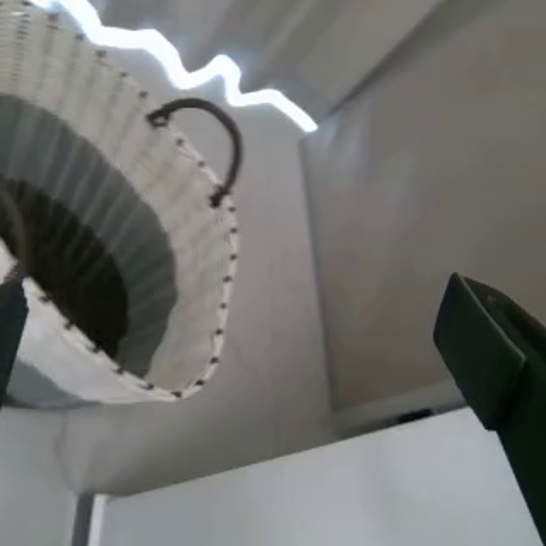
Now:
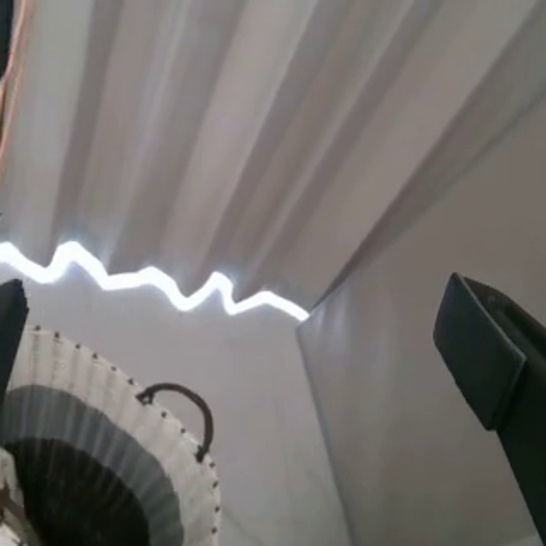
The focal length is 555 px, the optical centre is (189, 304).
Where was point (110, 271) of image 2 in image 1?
[104, 21]
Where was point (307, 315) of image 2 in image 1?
[315, 127]
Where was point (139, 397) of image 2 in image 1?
[150, 118]
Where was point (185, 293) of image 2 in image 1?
[188, 68]
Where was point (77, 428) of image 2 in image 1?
[59, 166]
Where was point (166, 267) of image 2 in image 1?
[169, 33]
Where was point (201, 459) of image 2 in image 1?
[218, 203]
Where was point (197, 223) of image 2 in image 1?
out of view
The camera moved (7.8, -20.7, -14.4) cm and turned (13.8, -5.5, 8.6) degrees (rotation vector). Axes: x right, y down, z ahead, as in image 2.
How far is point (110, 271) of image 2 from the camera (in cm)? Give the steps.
In image 1: (104, 21)
Lens distortion: small
Without the rotation = (104, 21) rotated by (-13.8, 5.5, -8.6) degrees = (135, 186)
Shift in y = 186 - 271 = -85 px
Pixels from centre = 186 - 304 = -118 px
Depth = (focal length × move down - pixels from centre × move ahead) / shift = (555 × (-20.7) - (-118) × (-14.4)) / (-85) = (-11488.5 - 1699.2) / (-85) = -13187.7 / (-85) = 155.1 cm
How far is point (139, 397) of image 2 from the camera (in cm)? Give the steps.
In image 1: (150, 118)
Lens distortion: small
Without the rotation = (150, 118) rotated by (-13.8, 5.5, -8.6) degrees = (188, 262)
Shift in y = 262 - 397 = -135 px
Pixels from centre = 262 - 304 = -42 px
Depth = (focal length × move down - pixels from centre × move ahead) / shift = (555 × (-20.7) - (-42) × (-14.4)) / (-135) = (-11488.5 - 604.8) / (-135) = -12093.3 / (-135) = 89.6 cm
